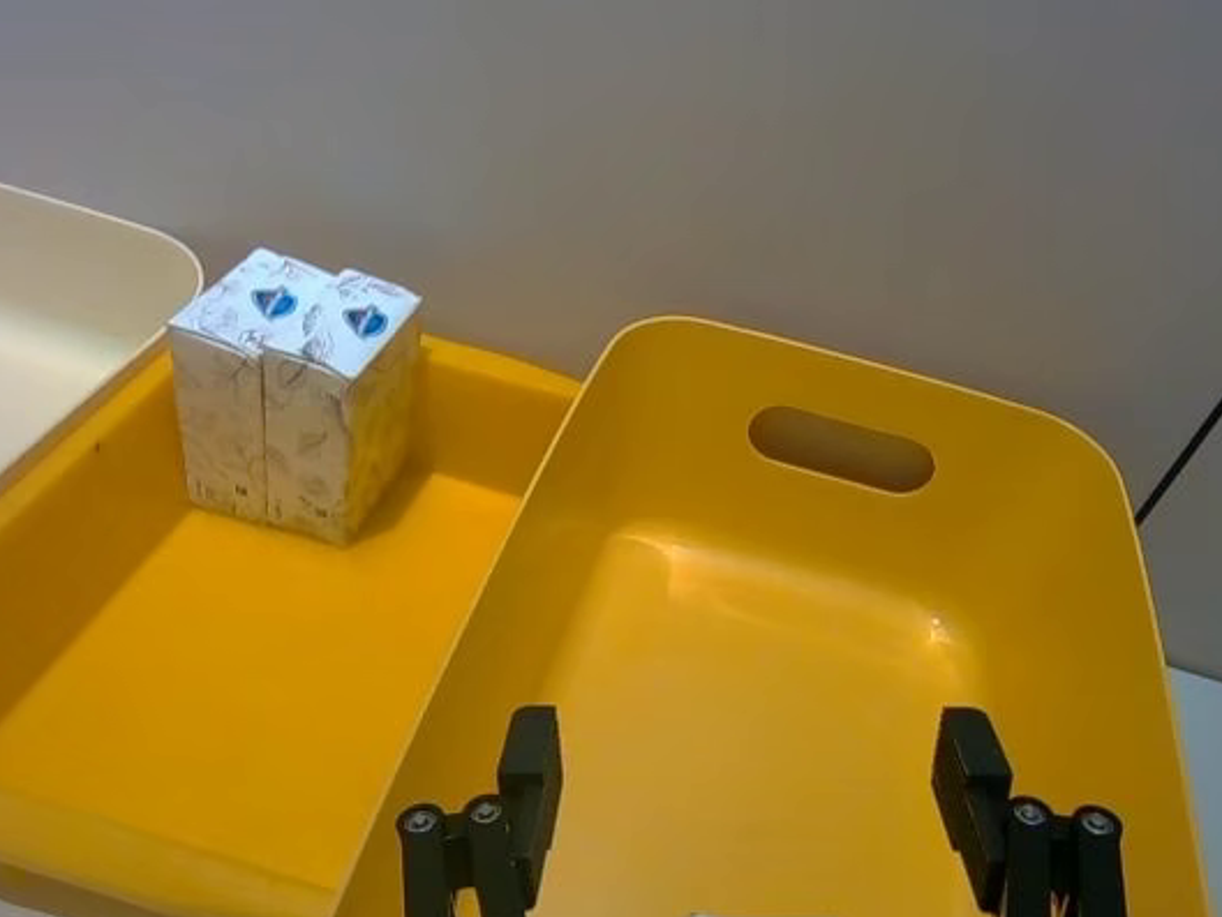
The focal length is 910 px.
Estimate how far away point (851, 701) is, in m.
0.398
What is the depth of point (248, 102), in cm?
35.2
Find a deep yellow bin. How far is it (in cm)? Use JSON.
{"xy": [749, 629], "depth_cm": 41.2}
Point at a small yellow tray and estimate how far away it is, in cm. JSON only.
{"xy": [190, 691], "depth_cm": 34.1}
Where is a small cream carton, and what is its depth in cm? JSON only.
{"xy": [338, 368], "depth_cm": 32.6}
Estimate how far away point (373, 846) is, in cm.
20.1
